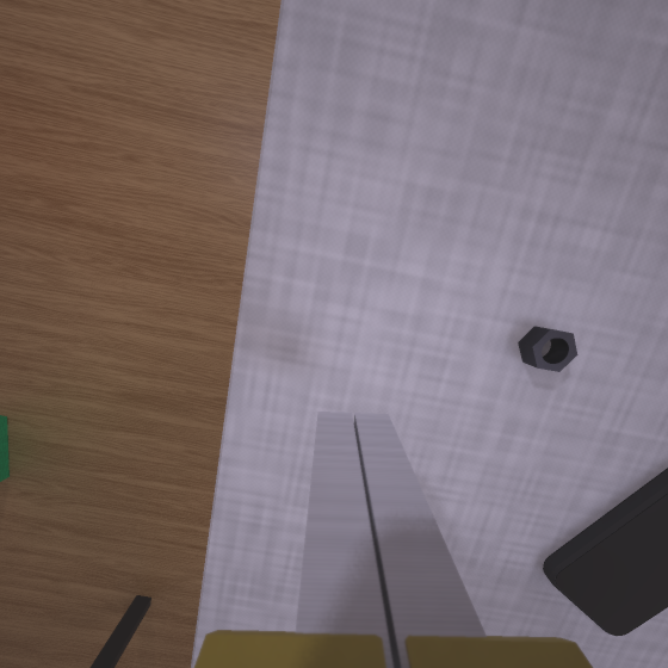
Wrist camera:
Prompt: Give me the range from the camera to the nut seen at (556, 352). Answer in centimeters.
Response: about 12.7 centimeters

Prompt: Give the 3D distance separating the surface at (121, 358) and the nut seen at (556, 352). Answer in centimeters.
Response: about 143.4 centimeters

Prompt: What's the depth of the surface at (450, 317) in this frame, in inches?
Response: about 5.0 inches

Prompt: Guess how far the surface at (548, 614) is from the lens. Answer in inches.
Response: about 6.4 inches

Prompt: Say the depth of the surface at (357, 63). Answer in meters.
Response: about 0.108 meters

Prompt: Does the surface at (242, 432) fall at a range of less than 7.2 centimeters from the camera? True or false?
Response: false

